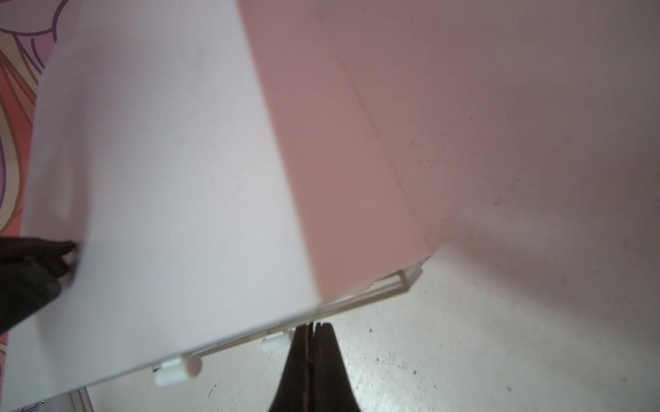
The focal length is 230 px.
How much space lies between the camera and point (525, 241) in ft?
0.418

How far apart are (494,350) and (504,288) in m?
0.032

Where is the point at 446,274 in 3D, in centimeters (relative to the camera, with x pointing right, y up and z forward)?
(7.9, -4.0, 14.4)

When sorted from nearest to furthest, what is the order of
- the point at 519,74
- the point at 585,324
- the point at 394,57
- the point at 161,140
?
the point at 161,140 → the point at 585,324 → the point at 519,74 → the point at 394,57

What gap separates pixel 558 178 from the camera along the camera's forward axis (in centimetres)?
12.4

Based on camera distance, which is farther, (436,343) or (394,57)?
(394,57)

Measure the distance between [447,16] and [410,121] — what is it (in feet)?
0.241

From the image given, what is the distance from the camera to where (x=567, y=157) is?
4.85 inches

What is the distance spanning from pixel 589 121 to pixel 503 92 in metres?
0.042

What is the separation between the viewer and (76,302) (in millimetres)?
70

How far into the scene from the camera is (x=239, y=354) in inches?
8.71

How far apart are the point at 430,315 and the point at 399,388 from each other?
1.96 inches

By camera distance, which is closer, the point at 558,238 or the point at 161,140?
the point at 161,140

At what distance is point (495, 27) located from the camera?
0.487 ft

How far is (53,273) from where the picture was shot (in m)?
0.073

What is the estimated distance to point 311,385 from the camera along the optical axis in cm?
6.6

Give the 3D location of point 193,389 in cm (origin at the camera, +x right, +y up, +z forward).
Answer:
(-13.6, -18.4, 24.8)

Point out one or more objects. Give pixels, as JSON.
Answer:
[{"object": "small white handle", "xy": [275, 343]}]
